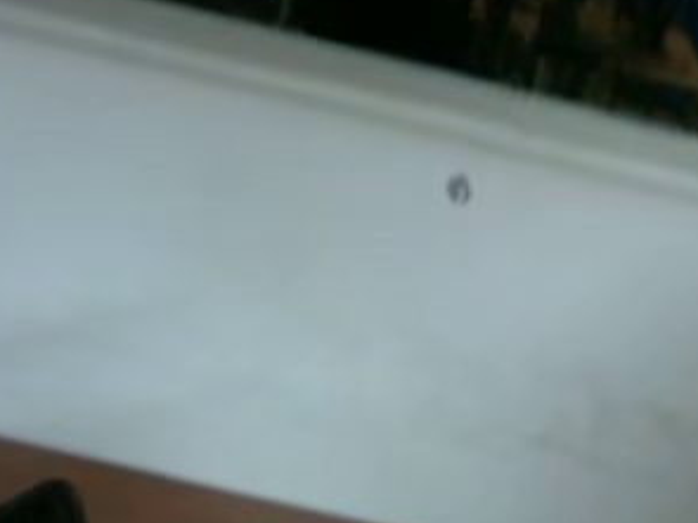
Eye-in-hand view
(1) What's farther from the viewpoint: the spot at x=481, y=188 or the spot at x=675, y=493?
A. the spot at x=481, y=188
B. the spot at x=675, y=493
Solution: B
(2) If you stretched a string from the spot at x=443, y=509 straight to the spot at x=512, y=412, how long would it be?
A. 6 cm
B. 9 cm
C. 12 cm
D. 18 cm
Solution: C
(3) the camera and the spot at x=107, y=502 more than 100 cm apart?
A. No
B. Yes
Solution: A
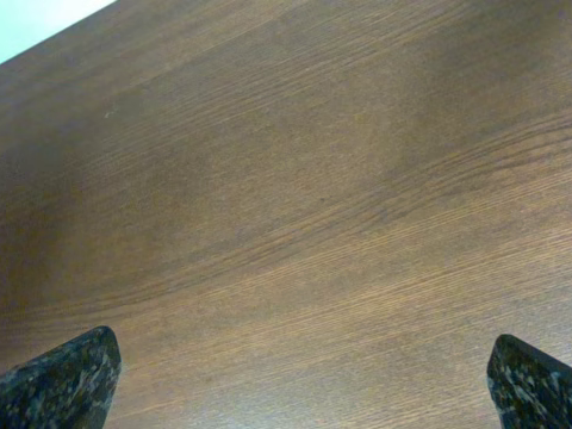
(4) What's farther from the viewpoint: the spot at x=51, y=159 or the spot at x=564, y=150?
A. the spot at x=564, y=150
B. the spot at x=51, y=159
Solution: B
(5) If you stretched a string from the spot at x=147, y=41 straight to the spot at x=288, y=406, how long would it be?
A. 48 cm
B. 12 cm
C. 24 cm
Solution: A
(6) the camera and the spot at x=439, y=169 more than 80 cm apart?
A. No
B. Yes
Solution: A
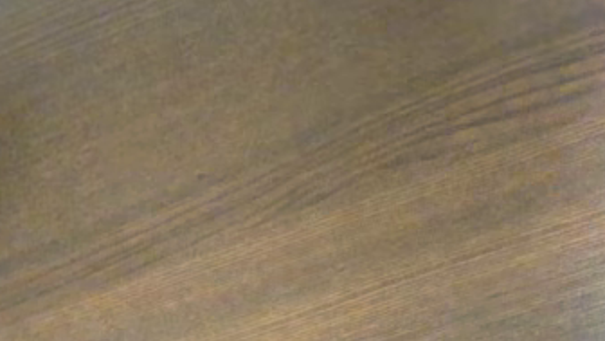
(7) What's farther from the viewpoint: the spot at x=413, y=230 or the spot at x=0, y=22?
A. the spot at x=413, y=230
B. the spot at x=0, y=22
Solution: B
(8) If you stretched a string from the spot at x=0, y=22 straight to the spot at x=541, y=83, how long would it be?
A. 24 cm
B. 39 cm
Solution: B
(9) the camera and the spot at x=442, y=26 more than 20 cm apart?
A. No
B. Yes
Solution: B
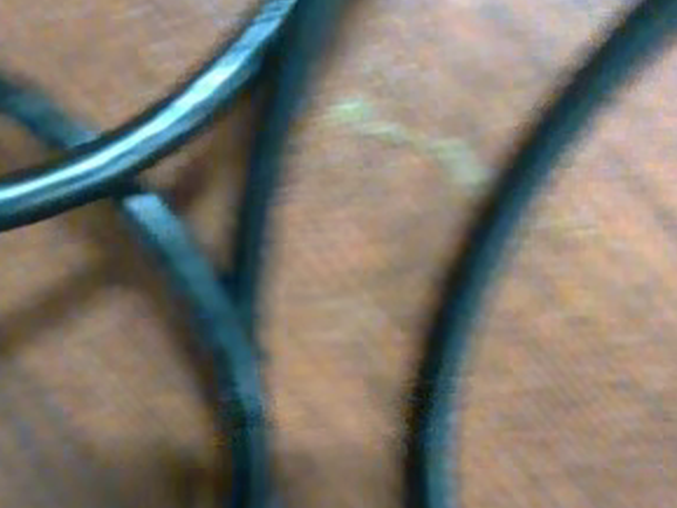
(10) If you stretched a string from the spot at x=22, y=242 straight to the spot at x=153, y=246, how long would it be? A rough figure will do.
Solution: 2 cm.
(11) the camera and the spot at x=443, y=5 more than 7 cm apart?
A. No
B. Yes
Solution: B
